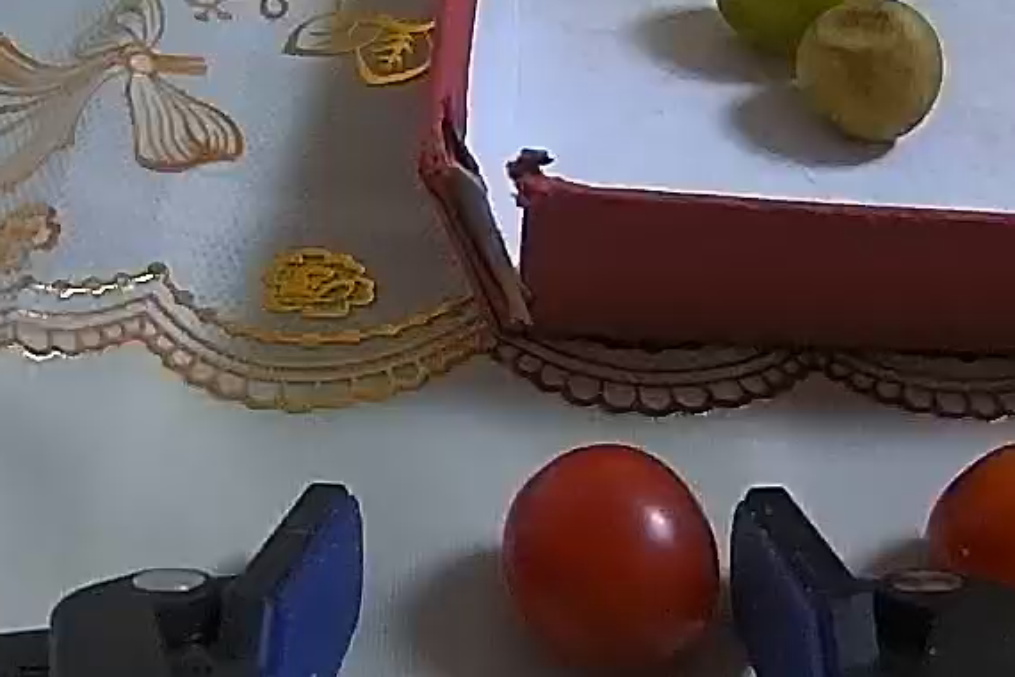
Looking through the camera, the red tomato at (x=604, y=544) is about 5.8 in away.
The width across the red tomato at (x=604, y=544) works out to 1.0 in.
